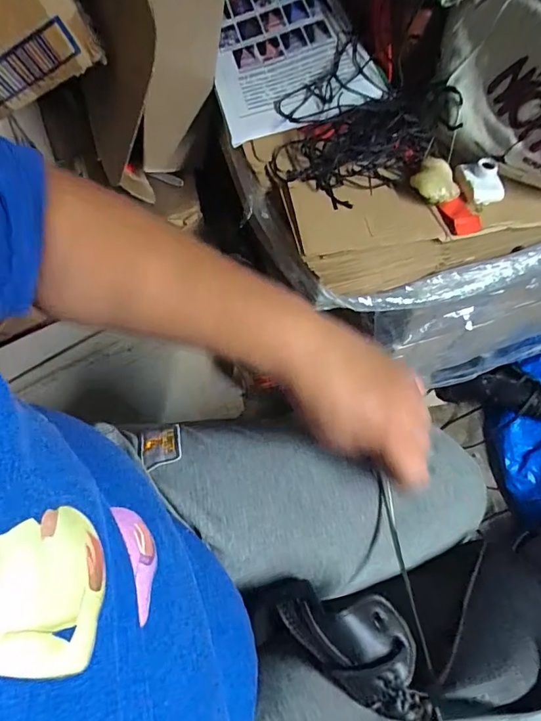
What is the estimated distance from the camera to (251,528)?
0.311m

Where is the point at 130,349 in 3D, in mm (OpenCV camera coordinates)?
(-185, -15, 598)

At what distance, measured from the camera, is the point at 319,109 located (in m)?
0.427

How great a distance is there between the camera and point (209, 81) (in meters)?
0.460

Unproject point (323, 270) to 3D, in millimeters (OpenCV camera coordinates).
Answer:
(47, -79, 396)

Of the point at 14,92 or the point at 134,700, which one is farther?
the point at 14,92

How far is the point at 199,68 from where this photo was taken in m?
0.439

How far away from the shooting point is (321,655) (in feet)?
0.906

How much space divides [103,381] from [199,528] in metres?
0.375

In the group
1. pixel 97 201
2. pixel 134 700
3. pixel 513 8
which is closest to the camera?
pixel 134 700

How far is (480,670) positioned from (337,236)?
1.076 ft

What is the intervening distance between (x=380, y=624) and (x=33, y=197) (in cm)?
32.3

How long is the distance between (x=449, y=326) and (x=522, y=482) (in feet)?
1.215

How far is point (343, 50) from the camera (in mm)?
444

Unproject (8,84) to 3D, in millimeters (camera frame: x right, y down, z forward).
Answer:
(-221, -234, 381)

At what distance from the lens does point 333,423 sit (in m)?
0.285

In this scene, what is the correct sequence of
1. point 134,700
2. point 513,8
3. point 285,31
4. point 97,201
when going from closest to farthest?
1. point 134,700
2. point 97,201
3. point 513,8
4. point 285,31

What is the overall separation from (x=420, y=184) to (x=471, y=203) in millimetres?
53

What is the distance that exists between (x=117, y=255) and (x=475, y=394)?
66.8 cm

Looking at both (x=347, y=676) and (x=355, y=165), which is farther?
(x=355, y=165)

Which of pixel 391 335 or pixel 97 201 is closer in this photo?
pixel 97 201

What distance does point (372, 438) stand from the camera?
0.905 feet

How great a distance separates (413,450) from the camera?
27.8cm
